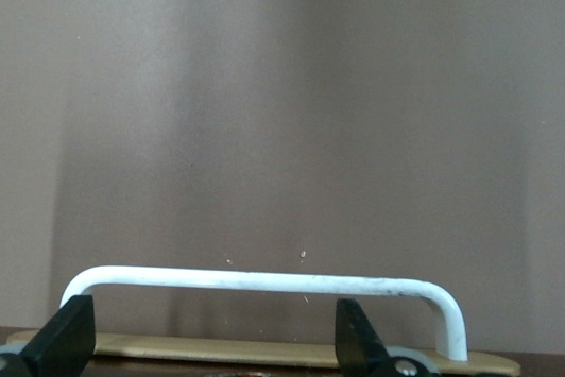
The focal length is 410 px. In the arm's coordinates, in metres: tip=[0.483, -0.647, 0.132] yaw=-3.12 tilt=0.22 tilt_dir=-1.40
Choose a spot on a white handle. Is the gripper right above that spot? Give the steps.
White handle: at (258, 279)
Where the gripper would land: (233, 274)
Error right in the picture ≈ 0.018 m
Error up in the picture ≈ 0.011 m
Picture right, in the arm's axes = (cos(yaw), sin(yaw)) = (cos(-3.12), sin(-3.12)) = (-1.000, -0.022)
Picture up, in the arm's axes = (-sin(yaw), cos(yaw)) = (0.022, -1.000)
Move = error right × picture right + error up × picture up = 0.018 × (-1.000, -0.022) + 0.011 × (0.022, -1.000) = (-0.018, -0.011) m
Target = tip + move = (0.483, -0.647) + (-0.018, -0.011) = (0.465, -0.658) m
Distance to move = √((-0.018)² + (-0.011)²) = 0.021 m
Lined up (within 0.02 m)? 0.021 ≥ 0.02, so no
